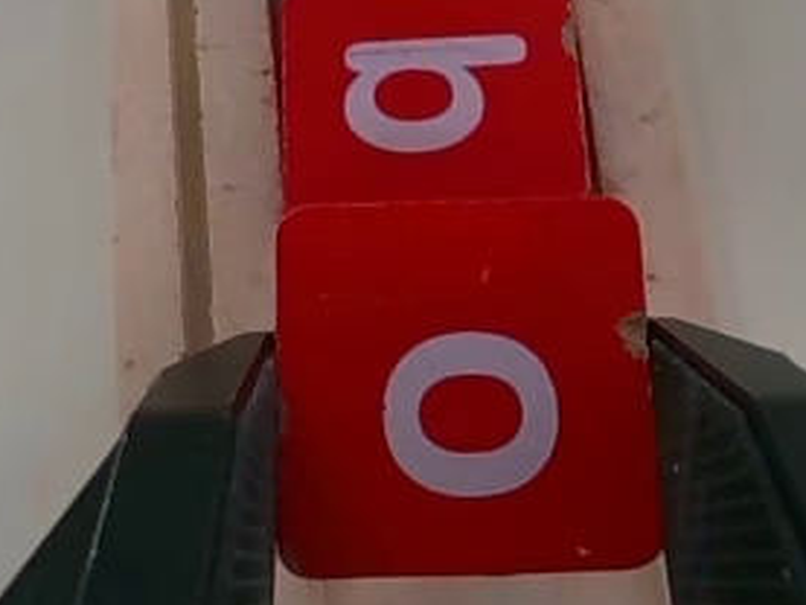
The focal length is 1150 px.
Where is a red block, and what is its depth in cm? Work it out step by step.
Location: (464, 344)
Edge pixels: (461, 205), (472, 574)
Span in pixels = √((472 − 461)² + (574 − 205)²) = 369 px
True span ≈ 3.0 cm
Depth = focal length × true span ÷ span in pixels = 1150 × 3.0 ÷ 369 = 9.3 cm
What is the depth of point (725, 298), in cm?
12.0
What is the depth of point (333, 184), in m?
0.11
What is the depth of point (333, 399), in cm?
9.4
